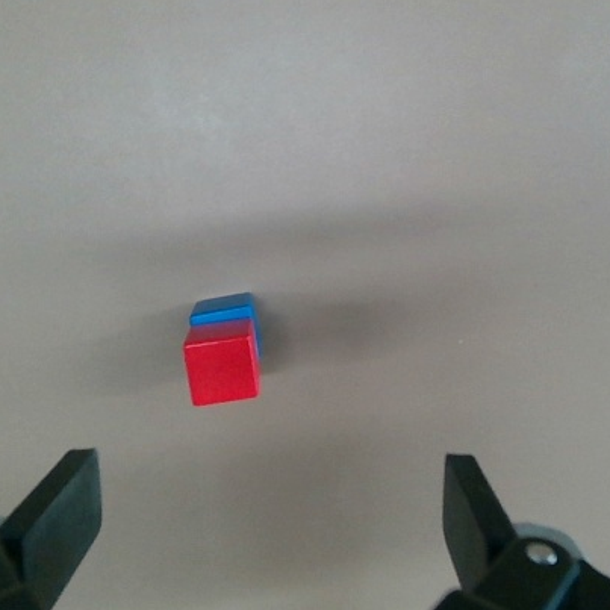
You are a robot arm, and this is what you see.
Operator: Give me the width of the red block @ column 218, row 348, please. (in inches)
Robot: 2.0
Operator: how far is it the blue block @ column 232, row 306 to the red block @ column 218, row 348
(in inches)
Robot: 2.6
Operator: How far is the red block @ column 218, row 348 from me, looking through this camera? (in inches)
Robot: 16.6
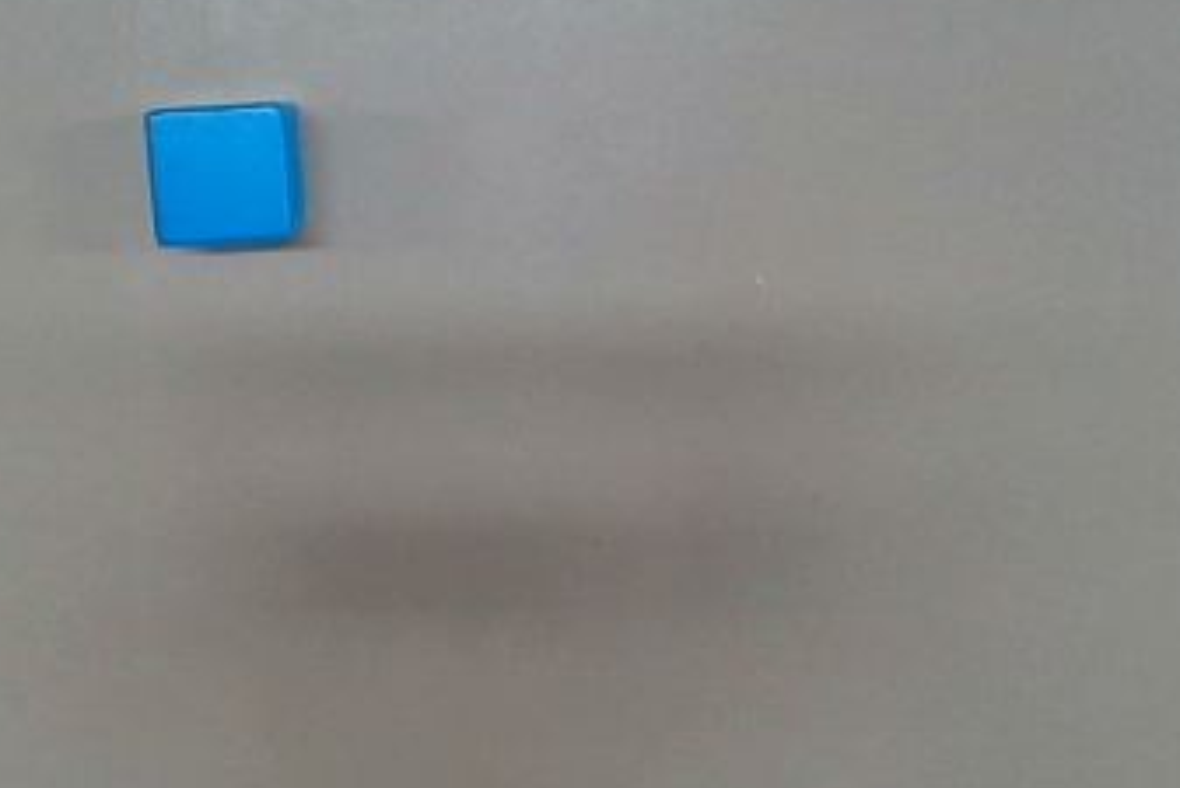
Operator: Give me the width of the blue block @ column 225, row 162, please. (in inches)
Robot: 2.1
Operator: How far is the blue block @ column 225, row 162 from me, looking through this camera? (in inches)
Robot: 19.3
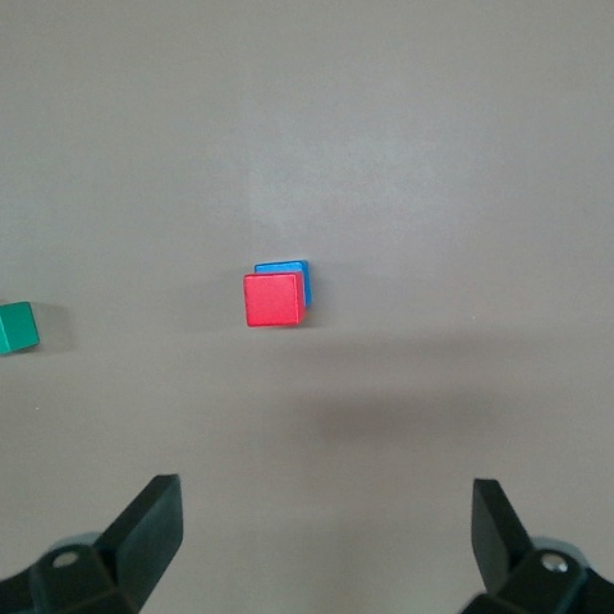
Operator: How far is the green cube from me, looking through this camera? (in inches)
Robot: 20.3
